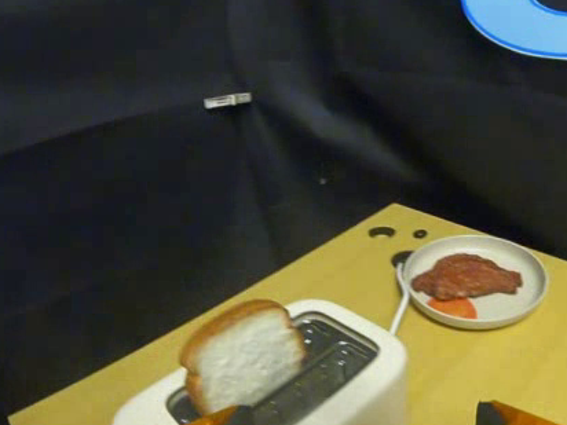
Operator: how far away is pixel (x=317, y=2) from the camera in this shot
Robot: 831 mm, roughly.
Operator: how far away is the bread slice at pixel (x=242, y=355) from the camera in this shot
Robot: 260 mm, roughly.
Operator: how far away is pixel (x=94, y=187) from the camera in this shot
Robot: 854 mm, roughly.
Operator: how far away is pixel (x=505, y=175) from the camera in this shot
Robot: 681 mm, roughly.
